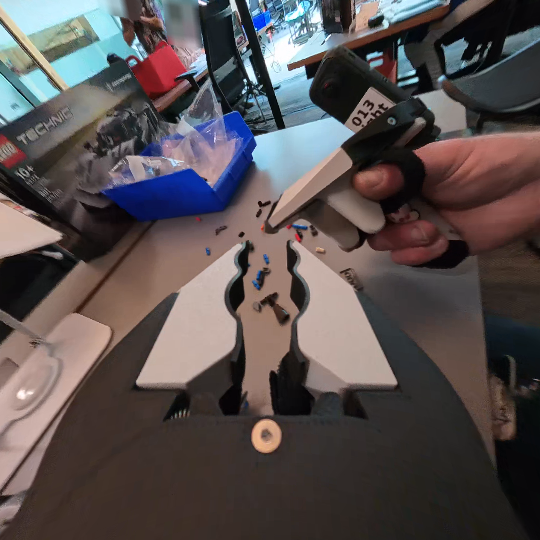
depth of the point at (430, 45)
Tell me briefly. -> The point at (430, 45) has a depth from the camera of 1353 mm.
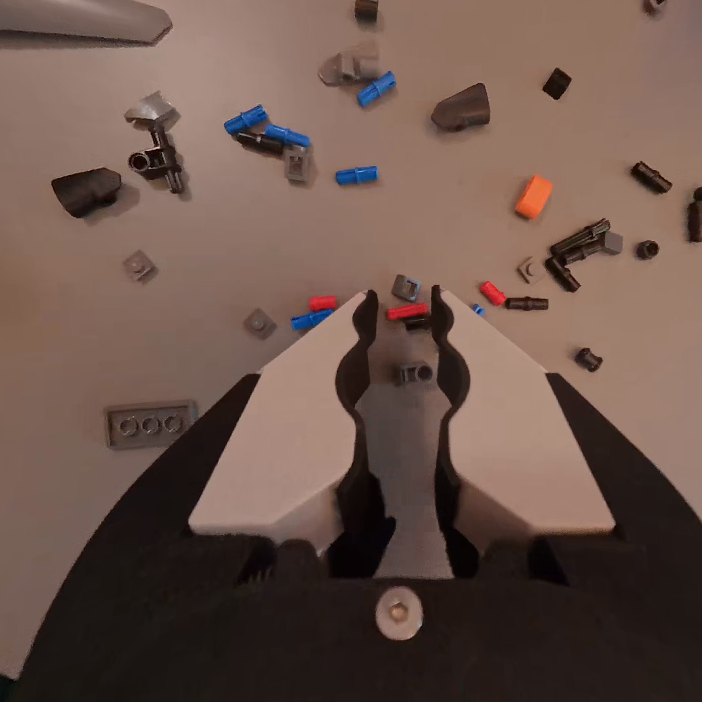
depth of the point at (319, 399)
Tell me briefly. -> The point at (319, 399) has a depth from the camera of 88 mm.
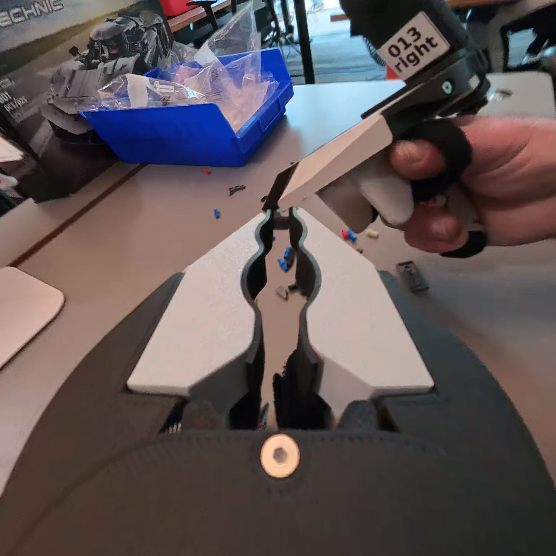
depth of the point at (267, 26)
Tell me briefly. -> The point at (267, 26) has a depth from the camera of 2125 mm.
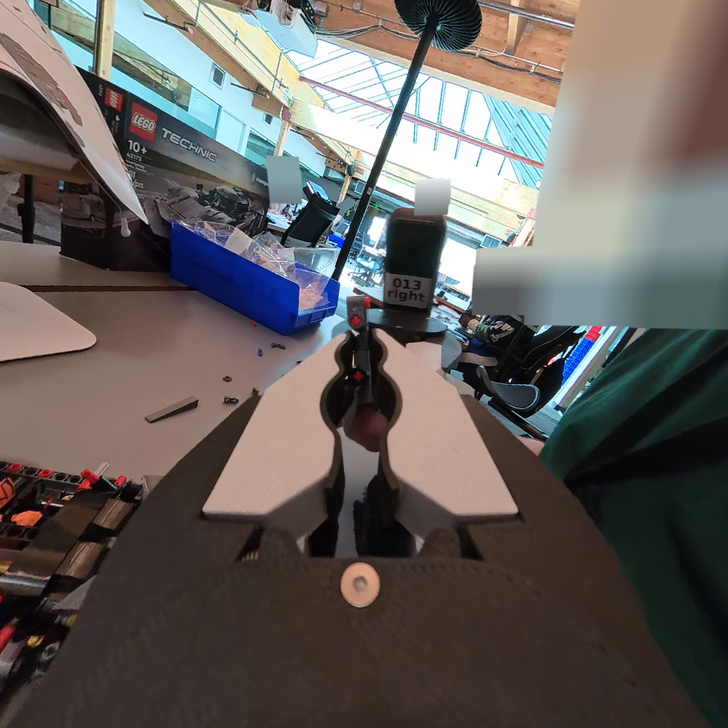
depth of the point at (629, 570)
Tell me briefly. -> The point at (629, 570) has a depth from the camera of 195 mm.
